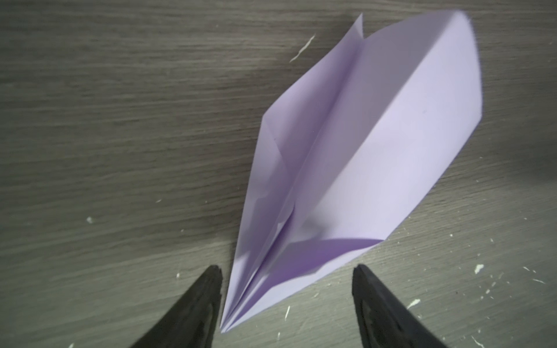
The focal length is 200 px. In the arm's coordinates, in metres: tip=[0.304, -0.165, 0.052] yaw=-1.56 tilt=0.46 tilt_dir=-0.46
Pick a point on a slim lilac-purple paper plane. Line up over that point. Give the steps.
Slim lilac-purple paper plane: pixel (318, 216)
Going straight down, the gripper lands at: (277, 264)
Gap right in the image ≈ 0.017 m
Gap up in the image ≈ 0.028 m
Image right, in the arm's axes = (cos(yaw), sin(yaw)) = (cos(-1.56), sin(-1.56)) = (0.011, -1.000)
Image up, in the arm's axes = (-sin(yaw), cos(yaw)) = (1.000, 0.011)
Move = gap right * image right + gap up * image up = 0.017 * (0.011, -1.000) + 0.028 * (1.000, 0.011) = (0.028, -0.017) m
New position = tip + move = (0.304, -0.165) + (0.028, -0.017) = (0.332, -0.182) m
Distance to move = sqrt(0.028^2 + (-0.017)^2) = 0.033 m
Already lined up (within 0.02 m)? 0.033 >= 0.02, so no
